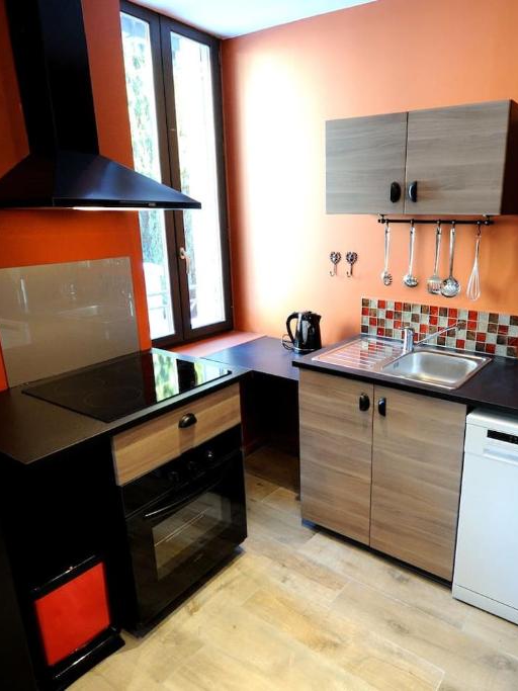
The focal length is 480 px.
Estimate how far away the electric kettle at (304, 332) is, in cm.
282.6
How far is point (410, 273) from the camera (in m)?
2.55
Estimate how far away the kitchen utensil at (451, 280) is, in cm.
241.0
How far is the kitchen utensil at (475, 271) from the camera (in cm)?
237.1
